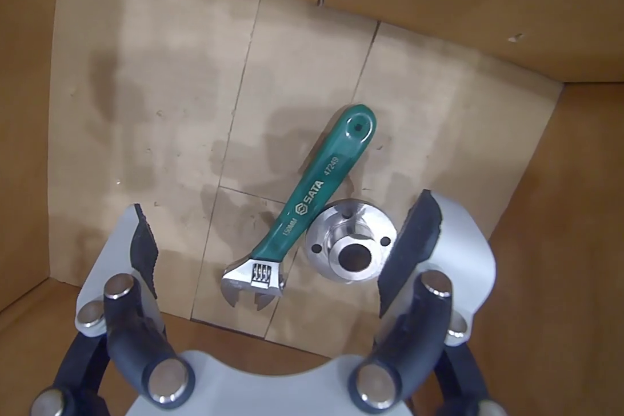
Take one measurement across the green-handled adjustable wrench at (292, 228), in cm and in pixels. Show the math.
Physical span ≈ 13.2 cm
Edge pixels: (248, 289), (375, 119)
Span in the image = sqrt((375 - 248)^2 + (289 - 119)^2) = 212 px
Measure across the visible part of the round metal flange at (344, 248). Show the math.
Physical span ≈ 5.5 cm
Edge pixels: (329, 279), (367, 203)
Span in the image = sqrt((367 - 329)^2 + (279 - 203)^2) = 85 px
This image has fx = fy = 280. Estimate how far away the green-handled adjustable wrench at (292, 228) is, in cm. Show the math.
Distance from the camera = focal length * physical span / span in the image = 280 * 13.2 / 212 = 17.4 cm
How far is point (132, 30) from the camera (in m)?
0.145
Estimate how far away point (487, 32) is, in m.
0.110
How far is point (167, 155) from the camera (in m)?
0.166
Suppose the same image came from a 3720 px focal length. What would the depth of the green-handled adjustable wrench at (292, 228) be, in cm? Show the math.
Distance from the camera = focal length * physical span / span in the image = 3720 * 13.2 / 212 = 231.6 cm
